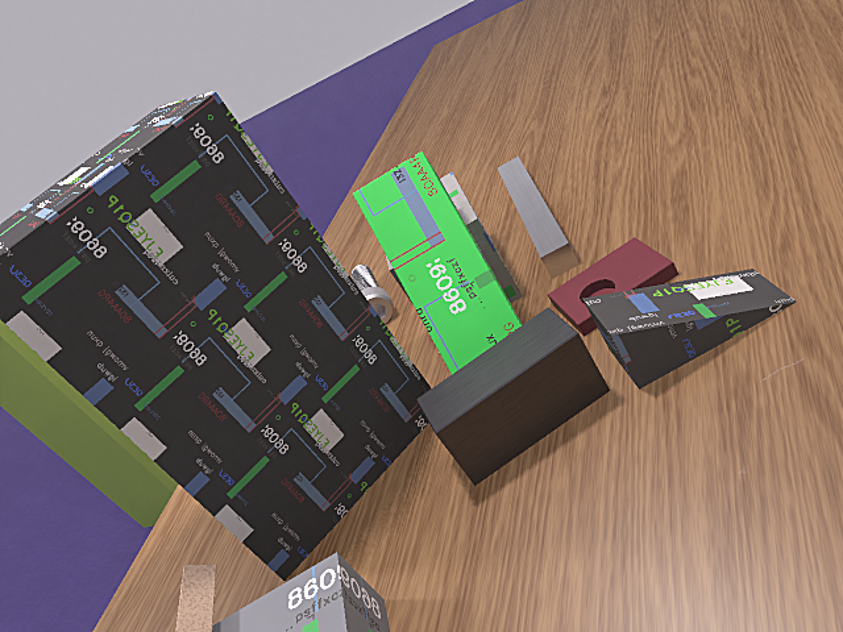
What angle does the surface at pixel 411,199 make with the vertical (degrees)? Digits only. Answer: 37
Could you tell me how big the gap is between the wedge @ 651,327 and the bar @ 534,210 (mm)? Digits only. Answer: 99
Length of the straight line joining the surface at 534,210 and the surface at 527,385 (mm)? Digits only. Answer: 220
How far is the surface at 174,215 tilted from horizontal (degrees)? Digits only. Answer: 90
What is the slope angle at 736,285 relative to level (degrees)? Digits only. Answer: 24
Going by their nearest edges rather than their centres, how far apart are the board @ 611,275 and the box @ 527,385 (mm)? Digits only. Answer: 23
